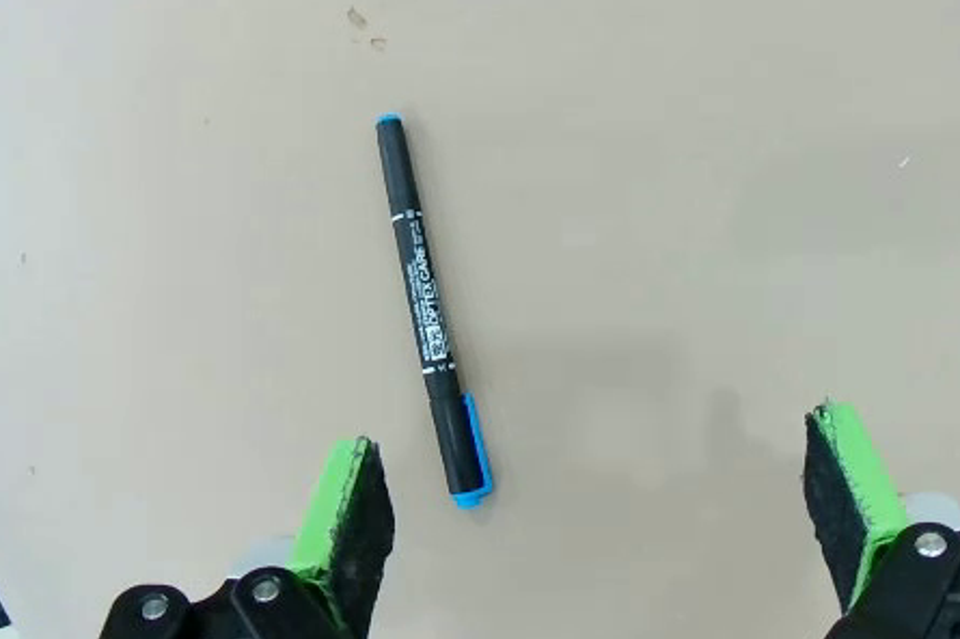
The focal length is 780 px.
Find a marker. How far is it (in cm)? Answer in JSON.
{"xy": [454, 409], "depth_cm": 24.4}
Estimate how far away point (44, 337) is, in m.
0.285
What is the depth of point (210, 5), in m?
0.285
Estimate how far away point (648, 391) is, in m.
0.243
